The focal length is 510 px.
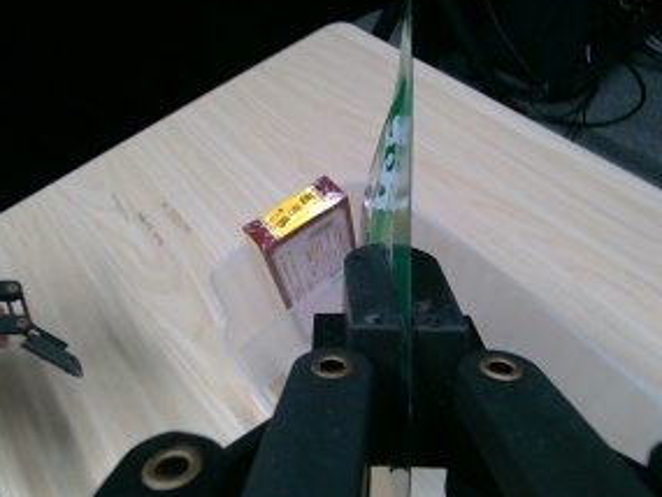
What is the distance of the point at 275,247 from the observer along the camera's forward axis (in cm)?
27.9

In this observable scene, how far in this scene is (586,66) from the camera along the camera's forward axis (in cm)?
142.3

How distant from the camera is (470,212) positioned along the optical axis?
427 mm

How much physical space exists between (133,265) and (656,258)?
426 millimetres

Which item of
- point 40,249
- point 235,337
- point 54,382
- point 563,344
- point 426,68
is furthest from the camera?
point 426,68

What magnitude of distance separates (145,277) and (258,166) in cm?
15.2

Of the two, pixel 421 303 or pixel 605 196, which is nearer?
pixel 421 303

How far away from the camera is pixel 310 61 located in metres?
0.59

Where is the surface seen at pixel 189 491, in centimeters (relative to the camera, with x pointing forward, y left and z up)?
(5.2, 1.5, -2.5)

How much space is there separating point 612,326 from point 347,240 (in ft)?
0.66

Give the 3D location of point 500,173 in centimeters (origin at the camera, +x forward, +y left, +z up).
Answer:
(44.7, -15.1, 6.7)

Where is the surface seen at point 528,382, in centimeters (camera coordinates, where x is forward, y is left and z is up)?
(6.5, -2.6, -1.7)

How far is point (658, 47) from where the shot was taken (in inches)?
58.31

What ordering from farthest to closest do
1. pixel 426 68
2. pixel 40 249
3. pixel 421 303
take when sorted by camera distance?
pixel 426 68, pixel 40 249, pixel 421 303

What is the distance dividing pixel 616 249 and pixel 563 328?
16.3 centimetres

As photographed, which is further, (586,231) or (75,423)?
(586,231)

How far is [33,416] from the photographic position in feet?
1.23

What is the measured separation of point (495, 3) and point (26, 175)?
1.21 m

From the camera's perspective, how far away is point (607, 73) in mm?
1505

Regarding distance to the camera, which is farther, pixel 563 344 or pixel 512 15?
pixel 512 15

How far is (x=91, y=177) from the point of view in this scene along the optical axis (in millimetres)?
524

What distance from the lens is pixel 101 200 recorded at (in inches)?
19.76

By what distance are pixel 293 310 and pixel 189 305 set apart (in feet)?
0.42
